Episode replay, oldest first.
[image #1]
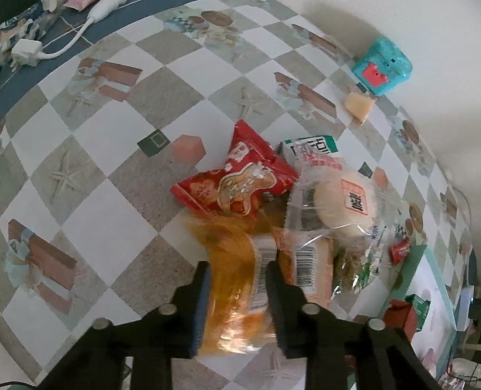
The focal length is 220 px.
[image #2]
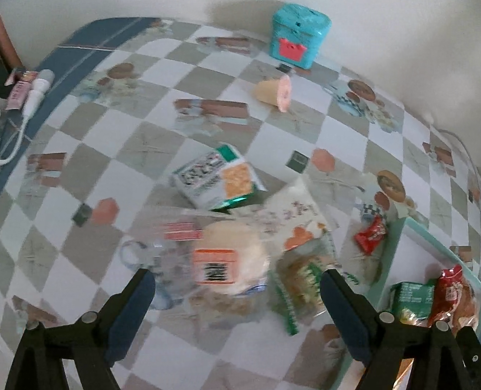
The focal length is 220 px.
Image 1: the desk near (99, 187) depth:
15.9 cm
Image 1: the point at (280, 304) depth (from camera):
8.1 cm
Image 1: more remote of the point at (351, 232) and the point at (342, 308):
the point at (342, 308)
